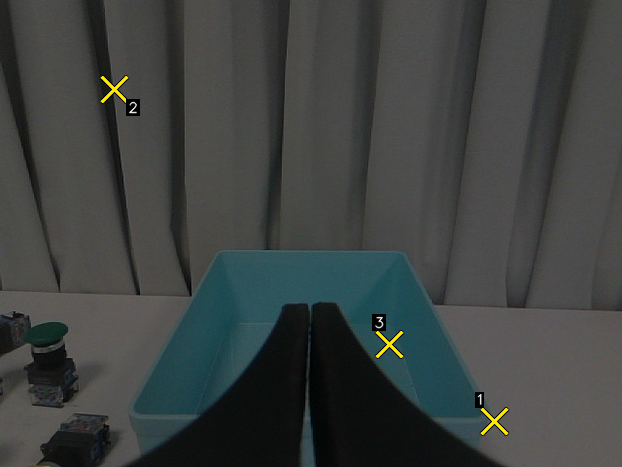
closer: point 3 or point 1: Point 1.
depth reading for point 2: 60.0 cm.
